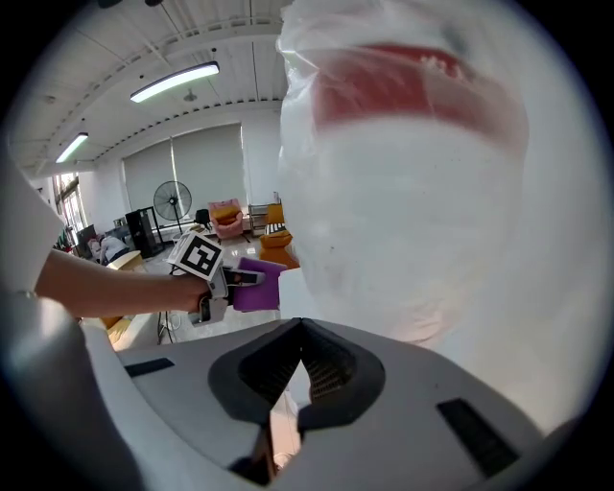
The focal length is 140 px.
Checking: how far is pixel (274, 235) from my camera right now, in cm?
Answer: 115.0 cm.
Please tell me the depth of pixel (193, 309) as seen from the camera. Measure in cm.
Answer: 21.5 cm.
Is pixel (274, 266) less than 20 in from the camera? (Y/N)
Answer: Y.
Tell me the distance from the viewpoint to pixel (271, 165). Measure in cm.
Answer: 274.7 cm.
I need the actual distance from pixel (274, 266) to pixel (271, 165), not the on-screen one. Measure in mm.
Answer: 3038 mm.
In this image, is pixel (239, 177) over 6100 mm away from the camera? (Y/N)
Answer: N.
